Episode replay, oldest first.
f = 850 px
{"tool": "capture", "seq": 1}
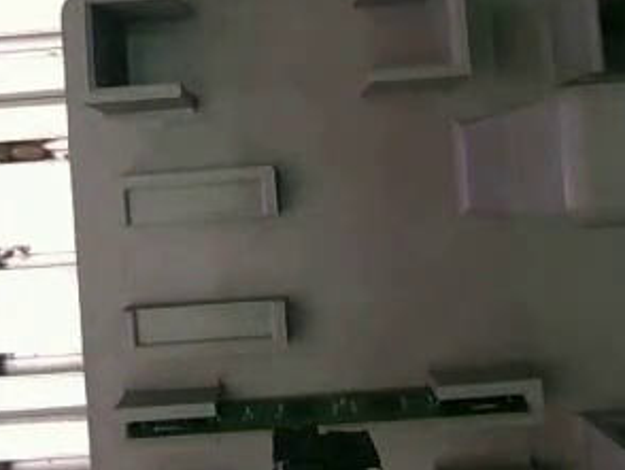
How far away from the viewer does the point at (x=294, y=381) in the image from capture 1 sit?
0.313 metres
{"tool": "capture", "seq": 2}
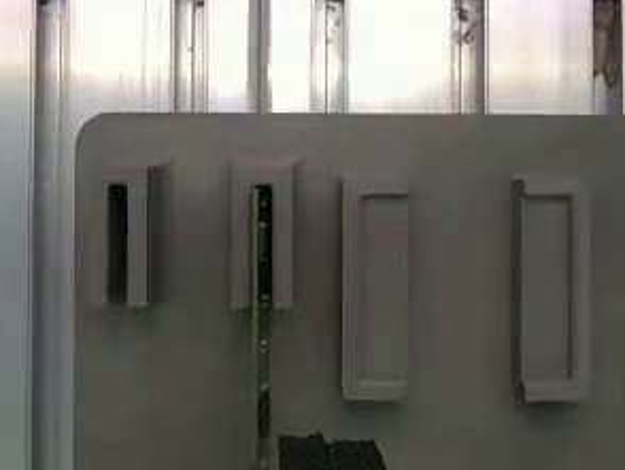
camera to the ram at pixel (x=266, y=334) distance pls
0.232 metres
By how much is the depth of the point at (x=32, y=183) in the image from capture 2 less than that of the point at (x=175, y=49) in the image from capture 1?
0.067 metres
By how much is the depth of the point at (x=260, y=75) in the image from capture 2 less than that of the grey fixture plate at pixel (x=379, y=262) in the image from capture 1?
0.073 metres
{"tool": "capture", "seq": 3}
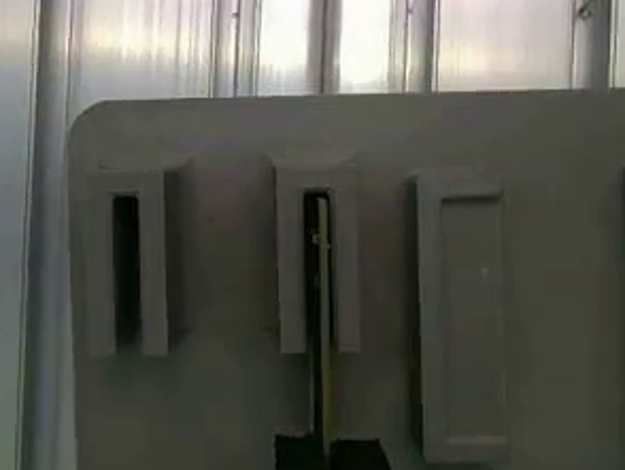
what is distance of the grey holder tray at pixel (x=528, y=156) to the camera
0.181 metres
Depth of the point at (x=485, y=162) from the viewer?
0.181 metres
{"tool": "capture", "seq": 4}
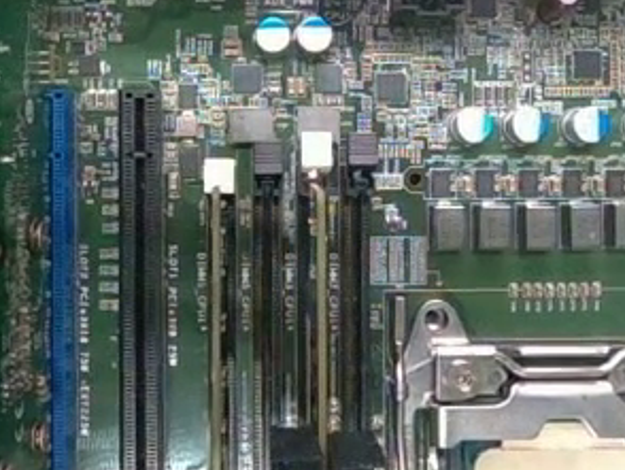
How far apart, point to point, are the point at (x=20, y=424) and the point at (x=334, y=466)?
0.063 metres
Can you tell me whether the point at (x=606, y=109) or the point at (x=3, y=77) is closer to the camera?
the point at (x=3, y=77)
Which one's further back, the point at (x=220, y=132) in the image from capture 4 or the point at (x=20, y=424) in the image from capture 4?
the point at (x=220, y=132) in the image from capture 4
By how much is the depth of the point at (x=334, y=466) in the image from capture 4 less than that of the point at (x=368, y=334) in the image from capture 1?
0.171 metres
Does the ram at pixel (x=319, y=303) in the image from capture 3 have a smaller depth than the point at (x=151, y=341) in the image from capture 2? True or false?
true
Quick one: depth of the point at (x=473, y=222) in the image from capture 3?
0.177 metres
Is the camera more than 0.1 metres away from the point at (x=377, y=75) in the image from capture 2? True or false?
true
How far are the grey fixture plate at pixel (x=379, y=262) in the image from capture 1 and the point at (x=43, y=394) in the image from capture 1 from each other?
0.135 metres
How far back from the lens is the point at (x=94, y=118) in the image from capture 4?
0.192 metres
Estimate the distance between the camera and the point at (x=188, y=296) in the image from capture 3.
0.182 metres
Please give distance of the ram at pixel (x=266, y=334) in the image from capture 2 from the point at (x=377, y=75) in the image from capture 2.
0.078 metres
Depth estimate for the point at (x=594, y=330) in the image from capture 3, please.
0.185 metres
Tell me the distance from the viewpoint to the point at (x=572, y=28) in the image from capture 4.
0.197 metres
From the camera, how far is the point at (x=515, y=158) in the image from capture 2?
0.233 metres
